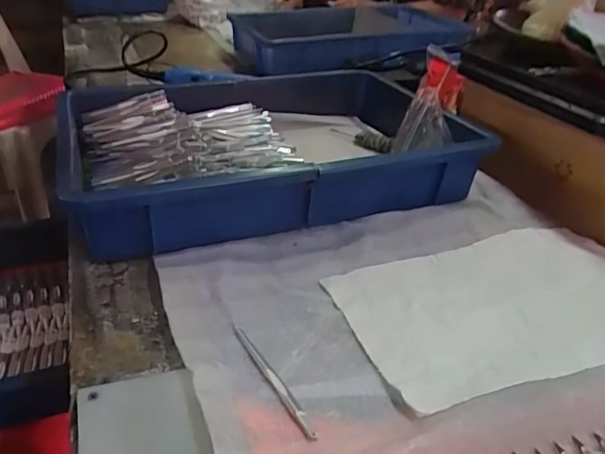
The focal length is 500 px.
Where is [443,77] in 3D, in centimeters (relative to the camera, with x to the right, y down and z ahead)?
(18.2, -19.5, 66.3)

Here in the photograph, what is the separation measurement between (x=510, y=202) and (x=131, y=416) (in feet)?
1.443

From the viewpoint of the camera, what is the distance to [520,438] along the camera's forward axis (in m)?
0.310

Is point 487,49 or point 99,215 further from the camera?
point 487,49

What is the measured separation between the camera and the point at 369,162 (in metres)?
0.467

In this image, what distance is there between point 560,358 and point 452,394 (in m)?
0.092

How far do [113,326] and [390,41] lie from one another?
0.792 m

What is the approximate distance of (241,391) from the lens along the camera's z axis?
0.322 m

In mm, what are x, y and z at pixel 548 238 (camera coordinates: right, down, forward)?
(238, 11, 503)

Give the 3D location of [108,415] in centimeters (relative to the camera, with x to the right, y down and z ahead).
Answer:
(-11.8, 11.4, 29.6)

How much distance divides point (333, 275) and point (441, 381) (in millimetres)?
131

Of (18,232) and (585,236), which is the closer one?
(585,236)

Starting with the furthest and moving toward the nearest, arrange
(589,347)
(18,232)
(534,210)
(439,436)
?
(18,232)
(534,210)
(589,347)
(439,436)

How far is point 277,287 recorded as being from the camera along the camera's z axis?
41.5 cm

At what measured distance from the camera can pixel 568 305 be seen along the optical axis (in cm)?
41.6

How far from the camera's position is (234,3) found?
1375 mm

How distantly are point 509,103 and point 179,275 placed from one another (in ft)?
1.375

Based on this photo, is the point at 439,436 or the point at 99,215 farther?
the point at 99,215

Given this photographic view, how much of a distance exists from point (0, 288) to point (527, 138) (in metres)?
0.669

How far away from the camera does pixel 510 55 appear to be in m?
0.653

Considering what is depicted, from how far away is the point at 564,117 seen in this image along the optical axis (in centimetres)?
51.9

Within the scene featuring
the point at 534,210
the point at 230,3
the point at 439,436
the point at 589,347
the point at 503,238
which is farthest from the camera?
the point at 230,3

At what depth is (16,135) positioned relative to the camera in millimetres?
1362
